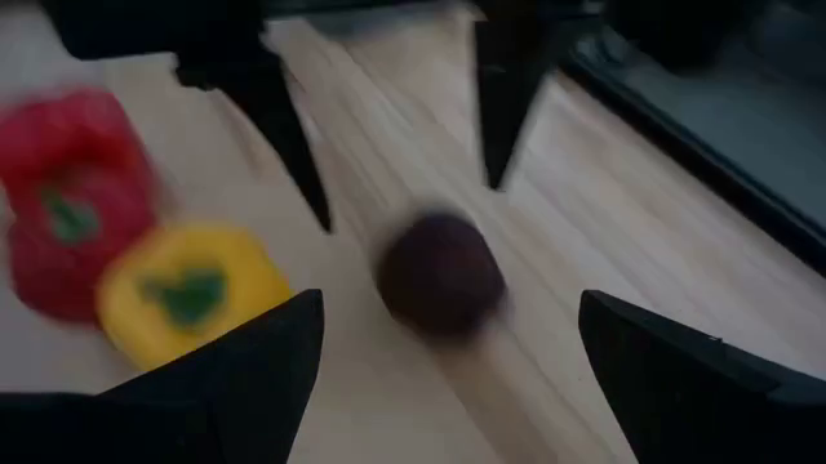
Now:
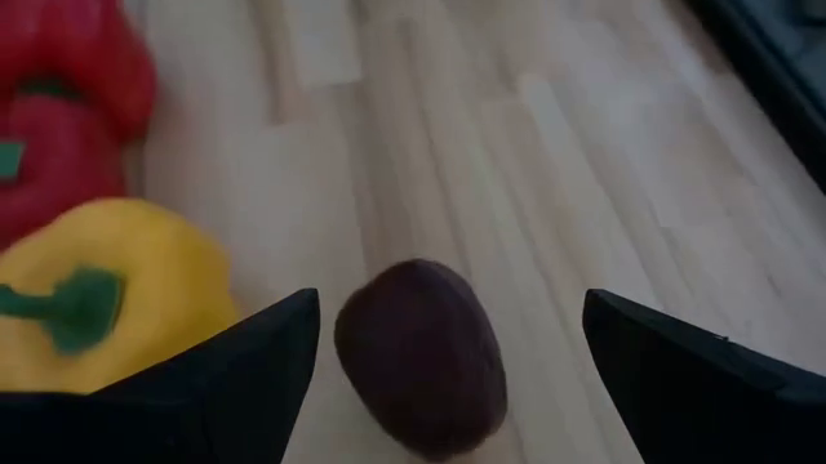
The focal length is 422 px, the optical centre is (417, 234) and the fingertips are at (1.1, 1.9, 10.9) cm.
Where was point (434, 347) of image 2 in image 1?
[458, 270]
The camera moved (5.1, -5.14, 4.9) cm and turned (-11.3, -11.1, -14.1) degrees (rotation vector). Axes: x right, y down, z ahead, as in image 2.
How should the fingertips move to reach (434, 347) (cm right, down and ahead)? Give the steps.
Match in image 1: (458, 270)
Lens distortion: small
Corrected for the turn = (458, 270) rotated by (11.3, 11.1, 14.1) degrees = (543, 206)
Disparity in y = 206 − 347 = -141 px
Pixels from centre = 206 − 234 = -28 px
Depth = (focal length × move down − pixels from centre × move ahead) ÷ disparity = (422 × (-5.14) − (-28) × 4.9) ÷ (-141) = (-2169.08 − (-137.2)) ÷ (-141) = -2031.88 ÷ (-141) = 14.4 cm
Right of the camera = (x − centre x) × depth ÷ focal length = (434 − 417) × 14.4 ÷ 422 = 0.6 cm
Down from the camera = (y − centre y) × depth ÷ focal length = (347 − 234) × 14.4 ÷ 422 = 3.9 cm
Offset = (right, down, depth) − fingertips = (0.6, 3.9, 14.4) − (1.1, 1.9, 10.9) = (-0.5, 2.0, 3.5) cm
Would the fingertips close on that exact spot? no
